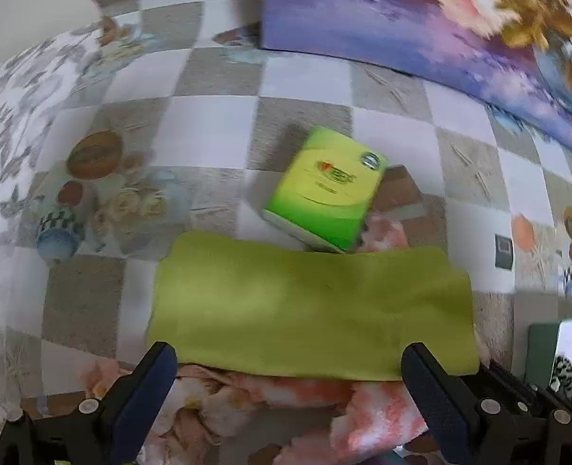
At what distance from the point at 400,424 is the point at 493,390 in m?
0.056

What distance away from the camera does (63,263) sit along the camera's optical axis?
154mm

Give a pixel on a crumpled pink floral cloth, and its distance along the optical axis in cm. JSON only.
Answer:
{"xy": [193, 414], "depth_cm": 11.7}

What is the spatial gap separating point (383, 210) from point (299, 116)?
0.277 ft

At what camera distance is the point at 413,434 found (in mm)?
97

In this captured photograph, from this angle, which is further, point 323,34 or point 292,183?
point 323,34

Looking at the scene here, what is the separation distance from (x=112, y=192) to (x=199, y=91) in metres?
0.096

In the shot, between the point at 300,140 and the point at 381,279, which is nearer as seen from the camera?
the point at 381,279

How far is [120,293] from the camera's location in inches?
5.96

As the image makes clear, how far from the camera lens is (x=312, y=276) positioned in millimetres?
144

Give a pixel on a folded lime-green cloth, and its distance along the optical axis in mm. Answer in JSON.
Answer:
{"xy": [312, 309], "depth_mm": 136}

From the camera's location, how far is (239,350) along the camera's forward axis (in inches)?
4.99

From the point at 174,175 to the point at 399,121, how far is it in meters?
0.162

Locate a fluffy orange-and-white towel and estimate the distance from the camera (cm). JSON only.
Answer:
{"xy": [365, 419], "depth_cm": 9.8}

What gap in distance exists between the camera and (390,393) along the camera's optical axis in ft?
0.341

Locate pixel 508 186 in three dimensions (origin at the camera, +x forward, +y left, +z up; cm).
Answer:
(18.6, -18.1, 4.3)

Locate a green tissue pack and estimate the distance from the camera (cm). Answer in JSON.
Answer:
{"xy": [327, 185], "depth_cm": 15.0}

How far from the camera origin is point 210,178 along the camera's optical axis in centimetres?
17.4

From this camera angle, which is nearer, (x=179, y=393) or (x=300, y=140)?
(x=179, y=393)

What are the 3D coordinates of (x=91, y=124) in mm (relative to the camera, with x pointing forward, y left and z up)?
(184, 153, 90)

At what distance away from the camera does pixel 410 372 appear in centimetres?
9.4
